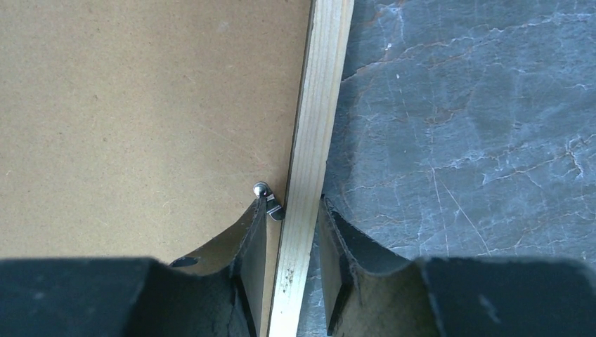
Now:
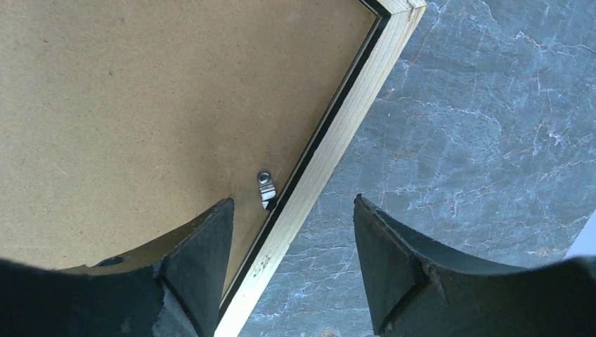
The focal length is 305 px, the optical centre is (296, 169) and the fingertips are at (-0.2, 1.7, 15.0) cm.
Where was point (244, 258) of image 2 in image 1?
[275, 273]
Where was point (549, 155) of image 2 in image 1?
out of view
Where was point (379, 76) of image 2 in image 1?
[336, 41]
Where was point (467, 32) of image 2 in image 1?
out of view
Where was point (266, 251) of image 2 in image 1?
[285, 265]
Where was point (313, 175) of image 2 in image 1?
[304, 176]
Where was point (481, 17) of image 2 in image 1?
out of view
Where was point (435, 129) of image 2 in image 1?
[482, 68]
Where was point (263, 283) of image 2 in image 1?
[297, 298]
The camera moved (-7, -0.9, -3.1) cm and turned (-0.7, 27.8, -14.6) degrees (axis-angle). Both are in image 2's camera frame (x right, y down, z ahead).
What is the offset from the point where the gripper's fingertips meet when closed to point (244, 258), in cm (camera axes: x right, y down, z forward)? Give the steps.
In image 1: (275, 273)
Lens distortion: small
With the camera's turn undone = (275, 273) rotated by (0.7, -27.8, 14.6) degrees = (77, 257)
Parallax in x = 77 - 244 = -167 px
Pixels from centre = 77 - 296 = -219 px
Depth = (focal length * move right - pixels from centre * move ahead) / parallax = (305 * (-7) - (-219) * (-3.1)) / (-167) = (-2135 - 678.9) / (-167) = -2813.9 / (-167) = 16.8 cm
Right of the camera = (x - centre x) * depth / focal length = (244 - 296) * 16.8 / 305 = -2.9 cm
Down from the camera = (y - centre y) * depth / focal length = (258 - 169) * 16.8 / 305 = 4.9 cm
Offset = (right, down, depth) - fingertips = (-2.9, 4.9, 16.8) - (-0.2, 1.7, 15.0) = (-2.7, 3.2, 1.8) cm
Would closing now pinch that exact spot? no
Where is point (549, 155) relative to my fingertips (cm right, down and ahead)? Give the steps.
In image 1: out of view, so can't triangulate
Depth by eye ~ 25.3 cm
Right of the camera ~ 21.3 cm
Down from the camera ~ -1.2 cm
Offset = (right, down, depth) - fingertips = (21.3, -1.2, 25.3) - (-0.2, 1.7, 15.0) = (21.5, -2.9, 10.3) cm
Would closing now pinch that exact spot? no
